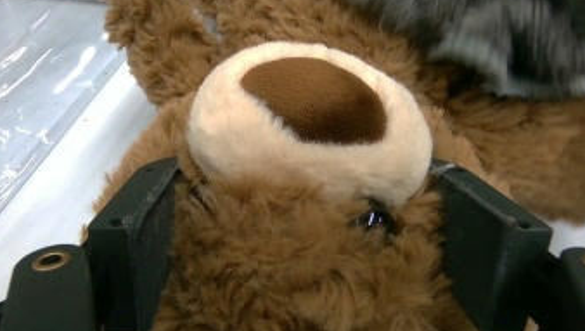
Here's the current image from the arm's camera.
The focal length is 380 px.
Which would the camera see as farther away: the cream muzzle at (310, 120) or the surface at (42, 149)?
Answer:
My answer is the surface at (42, 149).
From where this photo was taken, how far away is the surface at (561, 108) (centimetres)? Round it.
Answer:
Roughly 13 cm from the viewpoint.
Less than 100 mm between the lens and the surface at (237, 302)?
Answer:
Yep.
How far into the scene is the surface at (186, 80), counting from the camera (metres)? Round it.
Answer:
0.17 m from the camera.
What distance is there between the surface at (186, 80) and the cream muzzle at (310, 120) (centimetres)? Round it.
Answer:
roughly 10 cm
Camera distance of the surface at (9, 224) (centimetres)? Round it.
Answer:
The depth is 20 cm.
